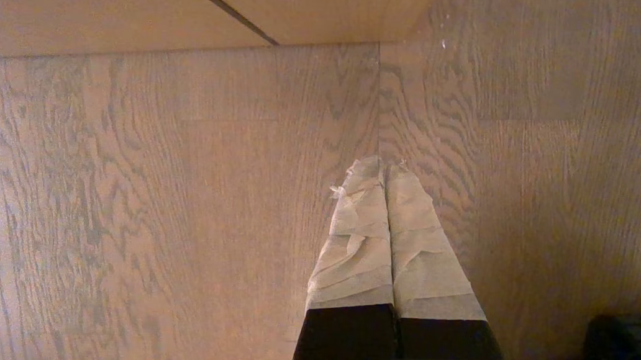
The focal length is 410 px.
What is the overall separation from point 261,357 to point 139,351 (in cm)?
19.8

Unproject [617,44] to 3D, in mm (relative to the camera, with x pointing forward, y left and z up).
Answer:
(505, -386, 177)

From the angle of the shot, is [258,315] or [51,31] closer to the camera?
[51,31]

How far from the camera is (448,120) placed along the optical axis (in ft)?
1.776

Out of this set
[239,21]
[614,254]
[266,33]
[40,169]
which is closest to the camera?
[239,21]

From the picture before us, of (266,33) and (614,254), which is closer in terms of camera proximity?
(266,33)

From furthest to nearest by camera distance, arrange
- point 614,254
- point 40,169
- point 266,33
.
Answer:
point 40,169 > point 614,254 > point 266,33

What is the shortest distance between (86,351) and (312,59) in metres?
0.582

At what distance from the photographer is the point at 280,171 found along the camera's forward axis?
0.576 meters

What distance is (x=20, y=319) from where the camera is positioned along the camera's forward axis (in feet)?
2.171

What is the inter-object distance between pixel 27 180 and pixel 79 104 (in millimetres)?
144

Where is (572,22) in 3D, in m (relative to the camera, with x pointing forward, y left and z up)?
(0.505, -0.326, 0.203)

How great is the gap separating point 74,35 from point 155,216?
270mm

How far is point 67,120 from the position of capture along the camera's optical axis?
1.943 feet

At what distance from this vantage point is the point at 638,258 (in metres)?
0.549

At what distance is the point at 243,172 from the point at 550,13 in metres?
0.460

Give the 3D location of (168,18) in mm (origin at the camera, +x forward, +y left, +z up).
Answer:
(362, 132, 141)

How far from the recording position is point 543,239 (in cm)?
55.7

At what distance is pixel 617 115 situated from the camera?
52.0cm

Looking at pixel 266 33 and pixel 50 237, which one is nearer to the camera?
pixel 266 33

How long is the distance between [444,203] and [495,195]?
72mm

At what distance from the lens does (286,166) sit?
1.883 ft

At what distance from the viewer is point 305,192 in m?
0.578
